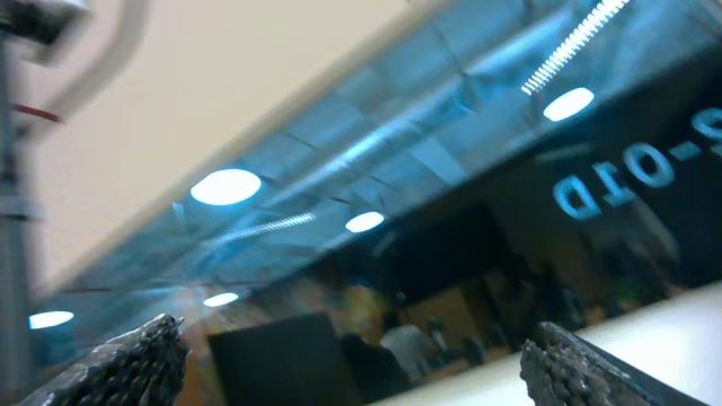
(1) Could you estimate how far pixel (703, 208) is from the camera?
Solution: 73.1 centimetres
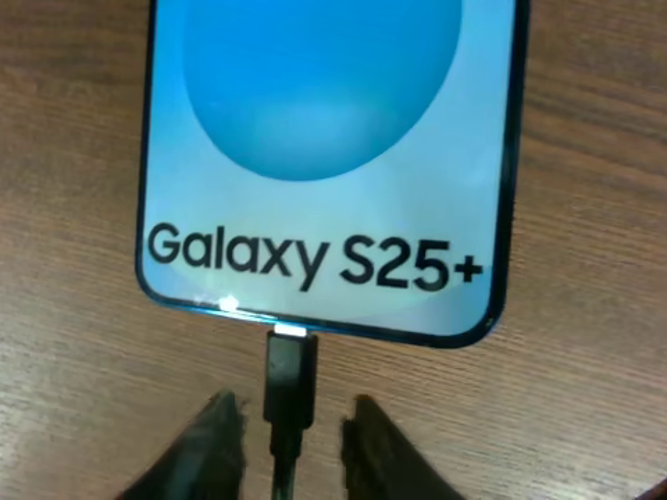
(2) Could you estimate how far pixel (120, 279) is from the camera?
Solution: 17.1 centimetres
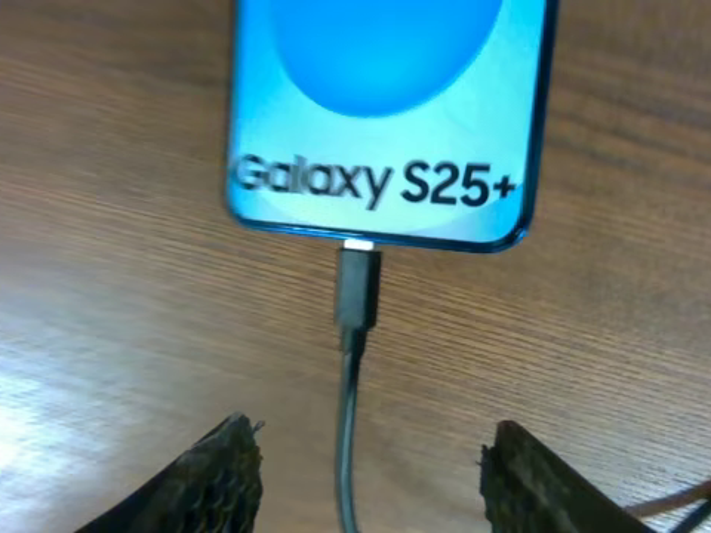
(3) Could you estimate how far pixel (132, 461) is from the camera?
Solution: 20.1 centimetres
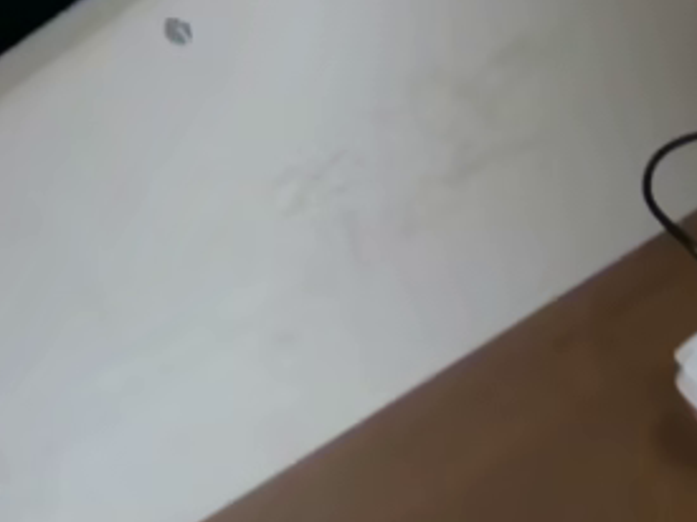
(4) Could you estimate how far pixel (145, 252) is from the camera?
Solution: 63.8 centimetres
